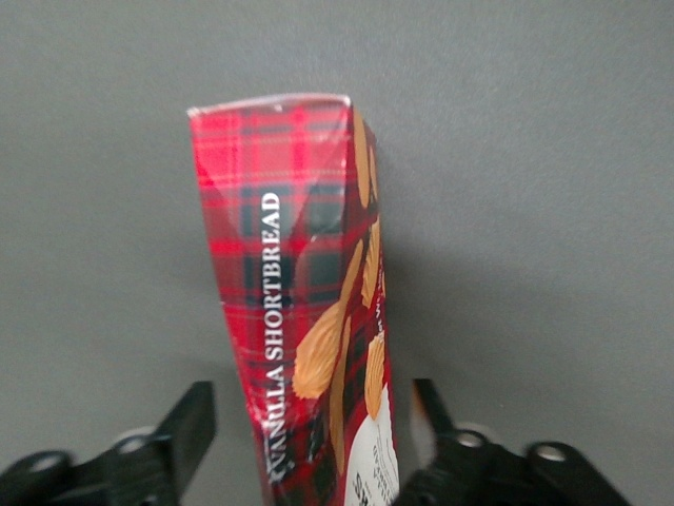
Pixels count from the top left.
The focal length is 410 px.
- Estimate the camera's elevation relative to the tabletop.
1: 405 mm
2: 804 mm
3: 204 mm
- 3
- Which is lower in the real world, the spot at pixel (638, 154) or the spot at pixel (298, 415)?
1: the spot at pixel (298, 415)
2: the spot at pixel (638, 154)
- 2
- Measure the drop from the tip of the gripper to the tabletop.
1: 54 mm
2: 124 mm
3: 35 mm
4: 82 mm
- 1
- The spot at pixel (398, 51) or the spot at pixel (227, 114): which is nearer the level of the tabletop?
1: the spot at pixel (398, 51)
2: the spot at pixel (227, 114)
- 1
